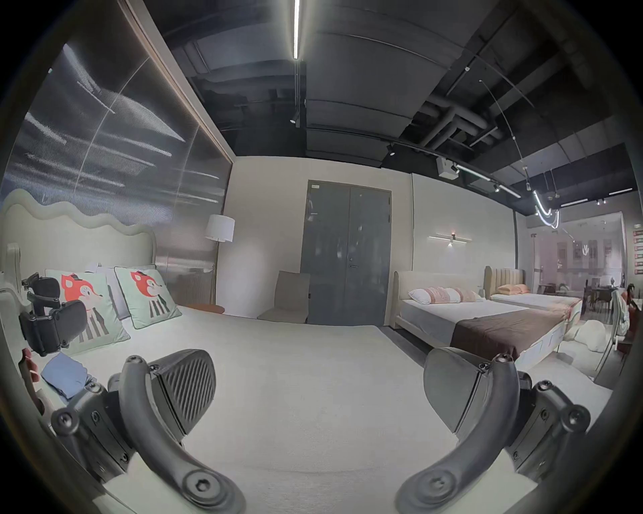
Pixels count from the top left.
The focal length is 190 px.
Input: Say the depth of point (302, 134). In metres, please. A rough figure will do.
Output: 3.00 m
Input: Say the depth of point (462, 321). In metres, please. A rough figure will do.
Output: 1.42 m
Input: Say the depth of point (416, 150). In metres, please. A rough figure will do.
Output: 3.20 m
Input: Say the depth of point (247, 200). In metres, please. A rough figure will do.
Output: 2.87 m
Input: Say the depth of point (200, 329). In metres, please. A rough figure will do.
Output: 0.93 m
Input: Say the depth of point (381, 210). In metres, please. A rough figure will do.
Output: 3.06 m
